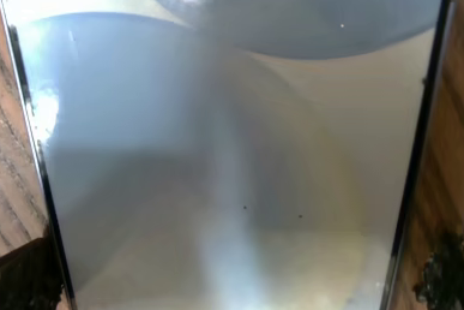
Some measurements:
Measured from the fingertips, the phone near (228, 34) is 56 millimetres away.
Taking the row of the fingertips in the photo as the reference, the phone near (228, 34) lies above it.
